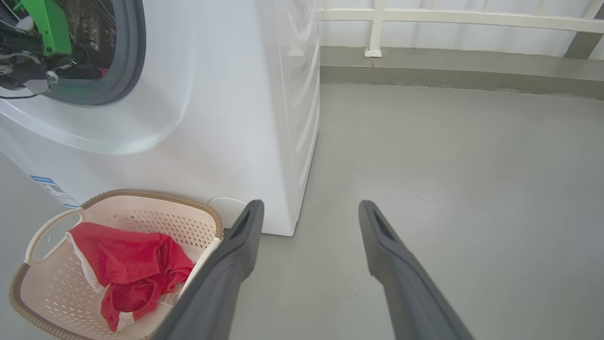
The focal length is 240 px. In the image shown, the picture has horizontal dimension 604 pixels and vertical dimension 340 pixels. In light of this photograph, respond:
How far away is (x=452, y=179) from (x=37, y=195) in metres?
1.104

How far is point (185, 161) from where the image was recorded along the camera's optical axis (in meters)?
0.358

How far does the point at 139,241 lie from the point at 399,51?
3.773 feet

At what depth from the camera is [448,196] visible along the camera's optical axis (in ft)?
1.792

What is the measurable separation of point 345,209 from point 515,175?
17.20 inches

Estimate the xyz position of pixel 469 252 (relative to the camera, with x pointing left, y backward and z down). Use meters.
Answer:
(-0.315, -0.449, 0.156)

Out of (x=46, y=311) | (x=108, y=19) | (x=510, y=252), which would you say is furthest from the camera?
(x=510, y=252)

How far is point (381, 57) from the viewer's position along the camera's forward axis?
0.998 m

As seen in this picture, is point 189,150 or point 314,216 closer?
point 189,150

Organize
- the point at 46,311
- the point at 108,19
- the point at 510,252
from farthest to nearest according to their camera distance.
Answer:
the point at 510,252 → the point at 46,311 → the point at 108,19

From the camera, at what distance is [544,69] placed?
89.3 centimetres

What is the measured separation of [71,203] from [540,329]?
95.2 centimetres

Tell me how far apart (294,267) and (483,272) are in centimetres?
33.6

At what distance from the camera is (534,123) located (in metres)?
0.735

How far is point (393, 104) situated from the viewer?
0.852 meters

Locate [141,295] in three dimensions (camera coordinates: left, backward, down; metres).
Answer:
(0.265, -0.392, 0.208)

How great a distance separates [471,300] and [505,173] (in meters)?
0.362

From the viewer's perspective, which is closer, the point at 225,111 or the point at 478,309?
the point at 225,111

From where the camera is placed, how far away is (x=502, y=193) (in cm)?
54.1

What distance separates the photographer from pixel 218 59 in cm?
23.5

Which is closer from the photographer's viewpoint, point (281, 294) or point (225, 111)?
point (225, 111)

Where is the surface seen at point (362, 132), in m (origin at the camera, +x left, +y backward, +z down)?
(-0.186, -0.744, -0.116)

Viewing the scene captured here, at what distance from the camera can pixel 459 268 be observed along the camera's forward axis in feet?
1.402
